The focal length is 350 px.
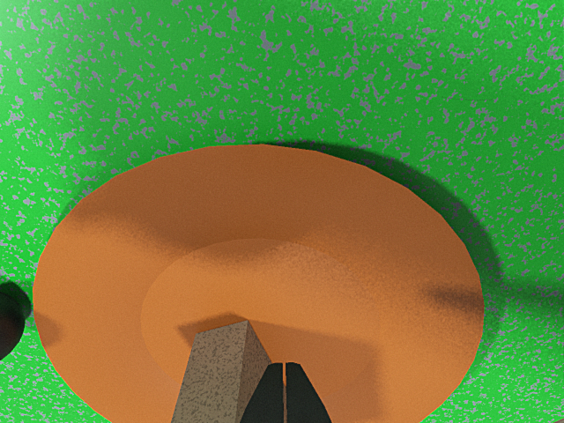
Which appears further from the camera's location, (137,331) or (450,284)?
(137,331)

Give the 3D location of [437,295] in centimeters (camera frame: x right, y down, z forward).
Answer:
(7.7, 4.2, 17.6)

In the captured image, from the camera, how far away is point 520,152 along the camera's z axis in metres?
0.152

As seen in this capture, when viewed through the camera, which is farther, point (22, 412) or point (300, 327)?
point (22, 412)

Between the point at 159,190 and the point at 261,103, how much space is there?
56mm

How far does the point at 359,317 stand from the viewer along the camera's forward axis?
0.638ft

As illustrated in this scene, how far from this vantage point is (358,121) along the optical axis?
0.478 ft

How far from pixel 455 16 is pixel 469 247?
10.5 centimetres

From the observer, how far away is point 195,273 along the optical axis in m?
0.180

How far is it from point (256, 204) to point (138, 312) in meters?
0.098

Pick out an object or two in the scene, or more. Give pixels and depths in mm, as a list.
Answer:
- plate (265, 263): 177 mm
- box (221, 375): 169 mm

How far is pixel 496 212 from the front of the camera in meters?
0.166

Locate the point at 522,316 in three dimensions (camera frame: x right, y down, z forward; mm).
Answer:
(135, 59, 198)

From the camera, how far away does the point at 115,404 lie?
0.220m

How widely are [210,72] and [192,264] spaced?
92 millimetres

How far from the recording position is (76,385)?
8.23 inches

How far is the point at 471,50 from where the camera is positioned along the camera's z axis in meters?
0.133

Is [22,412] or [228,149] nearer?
[228,149]
